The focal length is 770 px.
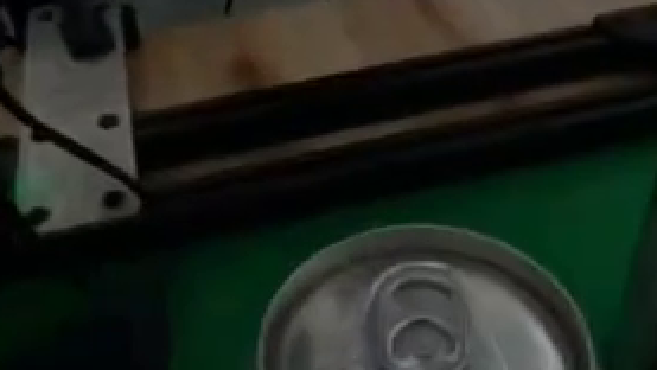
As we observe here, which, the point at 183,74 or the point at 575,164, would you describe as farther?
the point at 183,74

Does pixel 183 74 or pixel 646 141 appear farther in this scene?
pixel 183 74

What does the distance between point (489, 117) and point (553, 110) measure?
0.030 m

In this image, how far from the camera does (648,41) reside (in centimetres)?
38.4

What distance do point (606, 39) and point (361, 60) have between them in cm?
12.7

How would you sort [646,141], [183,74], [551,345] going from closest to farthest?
[551,345] → [646,141] → [183,74]

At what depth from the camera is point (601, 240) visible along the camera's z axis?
0.311 metres

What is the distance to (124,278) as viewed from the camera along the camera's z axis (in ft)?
1.026

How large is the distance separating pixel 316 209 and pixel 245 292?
5.4 cm

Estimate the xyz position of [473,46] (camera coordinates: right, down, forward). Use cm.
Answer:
(7.4, -7.2, 39.8)

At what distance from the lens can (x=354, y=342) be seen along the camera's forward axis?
0.125m

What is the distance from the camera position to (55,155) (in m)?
0.341

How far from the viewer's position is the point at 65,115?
36.3 cm

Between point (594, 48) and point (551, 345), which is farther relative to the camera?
point (594, 48)

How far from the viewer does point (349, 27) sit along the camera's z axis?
0.446m

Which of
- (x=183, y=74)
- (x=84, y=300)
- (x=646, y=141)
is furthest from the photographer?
(x=183, y=74)

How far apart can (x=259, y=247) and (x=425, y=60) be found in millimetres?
137

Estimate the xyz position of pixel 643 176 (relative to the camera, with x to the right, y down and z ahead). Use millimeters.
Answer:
(139, -4, 339)

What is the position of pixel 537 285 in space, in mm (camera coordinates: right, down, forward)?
(36, 17, 132)

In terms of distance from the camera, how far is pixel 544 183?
0.340m

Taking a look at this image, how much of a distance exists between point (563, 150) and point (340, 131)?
0.104 meters

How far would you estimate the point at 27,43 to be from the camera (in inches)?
16.21

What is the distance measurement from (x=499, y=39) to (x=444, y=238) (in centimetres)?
31.1
